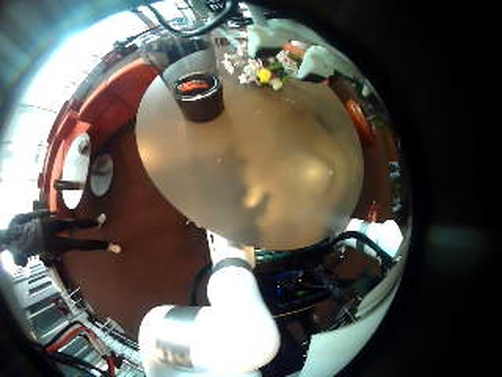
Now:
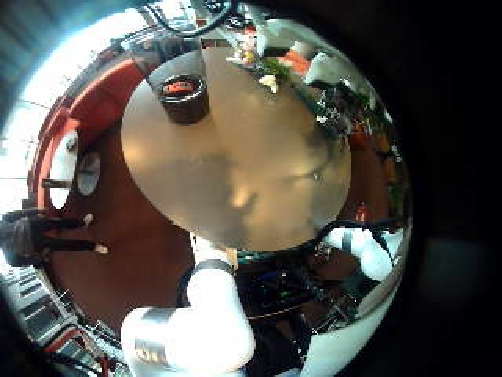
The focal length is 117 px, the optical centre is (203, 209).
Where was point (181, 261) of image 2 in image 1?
[194, 260]
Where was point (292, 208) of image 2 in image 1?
[308, 206]
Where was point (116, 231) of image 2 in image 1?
[130, 231]
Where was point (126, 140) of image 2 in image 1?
[140, 140]
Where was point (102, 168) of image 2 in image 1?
[115, 169]
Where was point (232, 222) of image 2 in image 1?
[246, 221]
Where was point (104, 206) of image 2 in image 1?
[117, 206]
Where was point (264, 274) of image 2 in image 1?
[278, 273]
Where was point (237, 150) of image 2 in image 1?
[253, 148]
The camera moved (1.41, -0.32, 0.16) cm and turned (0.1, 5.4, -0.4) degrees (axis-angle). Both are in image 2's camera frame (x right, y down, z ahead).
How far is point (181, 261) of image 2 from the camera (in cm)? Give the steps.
In image 1: (194, 260)
Lens distortion: small
Corrected for the turn = (194, 260) rotated by (-0.1, -5.4, 0.4) degrees = (182, 261)
Shift in x = 182 − 181 = 1 px, too small to triangulate
Depth by eye ≈ 122.6 cm
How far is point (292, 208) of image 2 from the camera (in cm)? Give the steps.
In image 1: (308, 206)
Lens distortion: too large to triangulate
Depth by eye ≈ 26.9 cm
